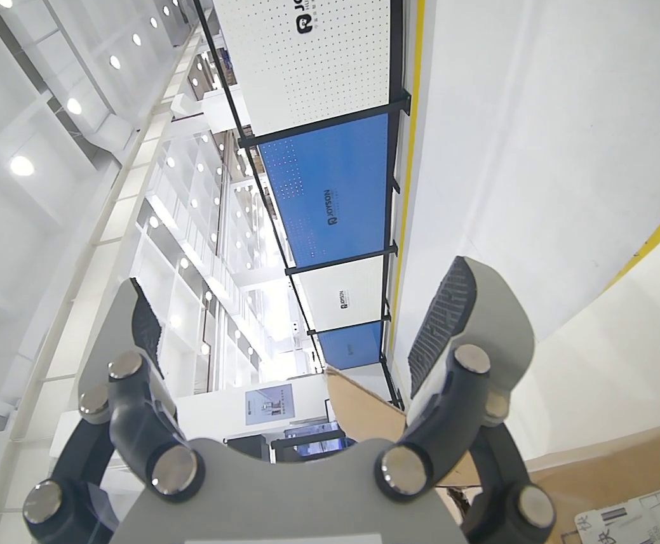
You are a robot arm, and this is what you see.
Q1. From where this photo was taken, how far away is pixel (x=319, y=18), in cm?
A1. Close to 124.9 cm.

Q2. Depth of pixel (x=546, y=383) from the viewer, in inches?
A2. Looks like 15.3 in.

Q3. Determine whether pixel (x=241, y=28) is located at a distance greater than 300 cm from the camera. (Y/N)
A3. N

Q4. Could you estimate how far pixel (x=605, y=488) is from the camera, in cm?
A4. 15.4 cm, roughly.

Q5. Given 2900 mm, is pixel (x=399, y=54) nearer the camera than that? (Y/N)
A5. Y

